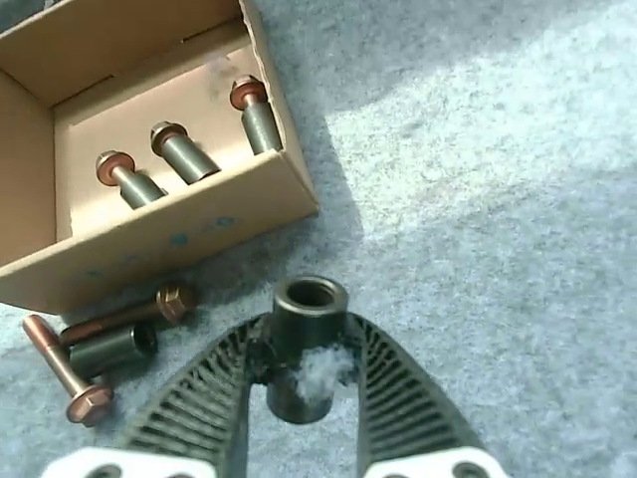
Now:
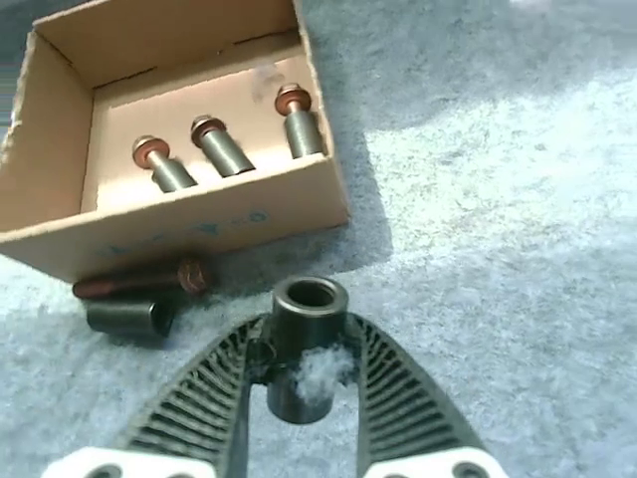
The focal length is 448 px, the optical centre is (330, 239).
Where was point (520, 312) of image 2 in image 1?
[493, 275]
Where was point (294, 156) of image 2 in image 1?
[255, 152]
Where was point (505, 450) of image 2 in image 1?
[492, 413]
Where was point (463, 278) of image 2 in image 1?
[435, 250]
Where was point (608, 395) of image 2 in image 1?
[586, 343]
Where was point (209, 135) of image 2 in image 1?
[169, 142]
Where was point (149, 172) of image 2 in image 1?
[117, 189]
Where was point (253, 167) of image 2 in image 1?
[217, 169]
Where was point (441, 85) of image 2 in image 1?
[396, 55]
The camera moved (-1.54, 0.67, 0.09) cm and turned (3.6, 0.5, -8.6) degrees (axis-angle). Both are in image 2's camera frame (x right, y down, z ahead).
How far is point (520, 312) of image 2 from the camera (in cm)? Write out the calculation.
Match in image 1: (493, 275)
Lens distortion: small
With the camera's turn undone = (493, 275) rotated by (-3.6, -0.5, 8.6) degrees = (481, 327)
Parallax in x = 481 - 520 = -39 px
Pixels from centre = 481 - 330 = 151 px
Depth = (focal length × move right - pixels from centre × move ahead) / parallax = (448 × (-1.54) - 151 × 0.09) / (-39) = (-689.92 - 13.59) / (-39) = -703.51 / (-39) = 18.0 cm
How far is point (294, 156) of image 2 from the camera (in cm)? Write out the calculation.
Match in image 1: (255, 152)
Lens distortion: small
With the camera's turn undone = (255, 152) rotated by (-3.6, -0.5, 8.6) degrees = (263, 170)
Parallax in x = 263 - 294 = -31 px
Pixels from centre = 263 - 330 = -67 px
Depth = (focal length × move right - pixels from centre × move ahead) / parallax = (448 × (-1.54) - (-67) × 0.09) / (-31) = (-689.92 - (-6.03)) / (-31) = -683.89 / (-31) = 22.1 cm
